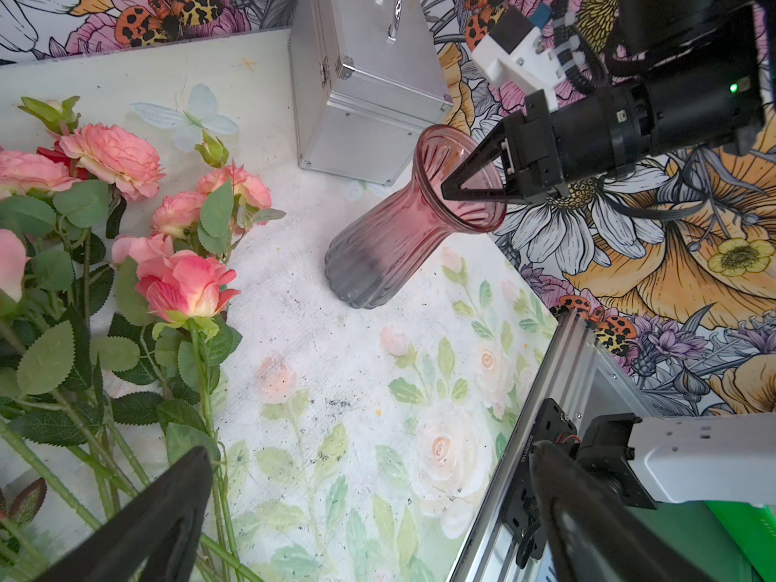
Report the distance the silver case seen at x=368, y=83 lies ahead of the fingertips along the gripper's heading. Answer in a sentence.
In the gripper's forward direction, the gap from the tips to the silver case seen at x=368, y=83 measures 0.37 meters.
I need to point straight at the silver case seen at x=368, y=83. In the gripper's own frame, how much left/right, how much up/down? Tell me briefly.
You'd move 0.01 meters to the left and 0.11 meters up.
